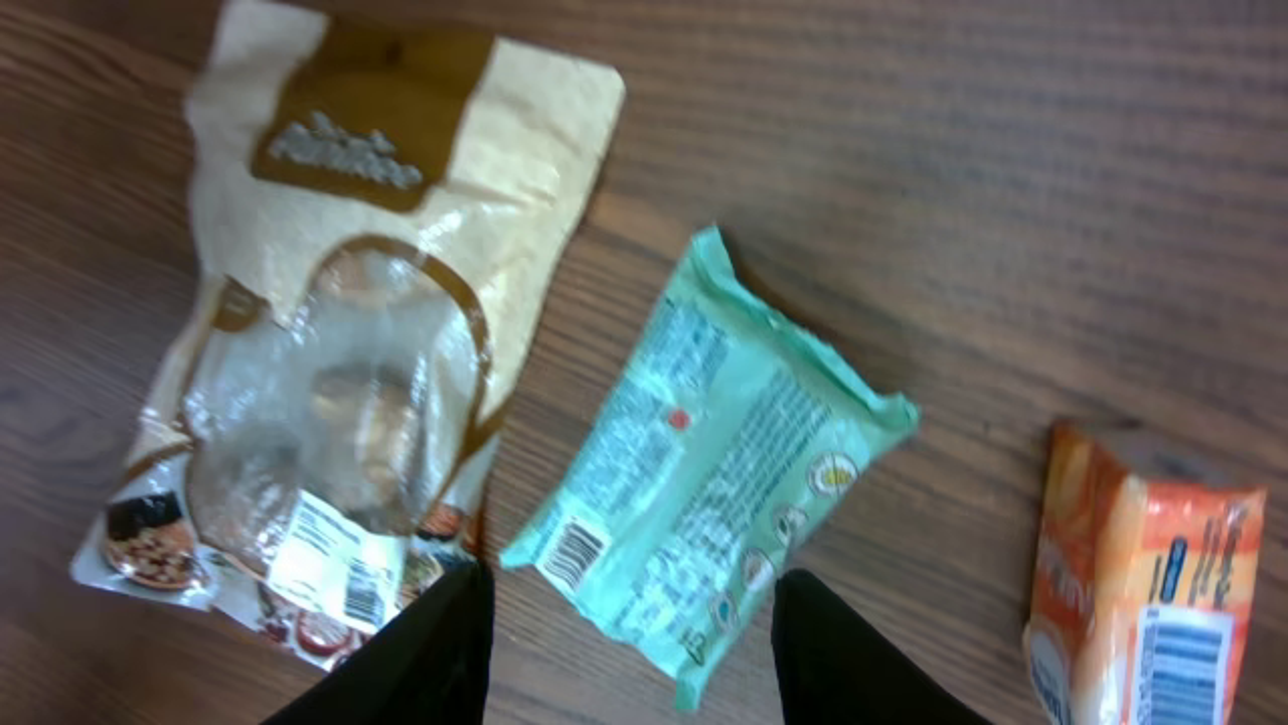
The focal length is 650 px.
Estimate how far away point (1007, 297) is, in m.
0.179
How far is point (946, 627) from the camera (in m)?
0.194
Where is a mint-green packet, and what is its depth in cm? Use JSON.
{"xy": [745, 425], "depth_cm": 17.5}
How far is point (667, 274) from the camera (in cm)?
20.6
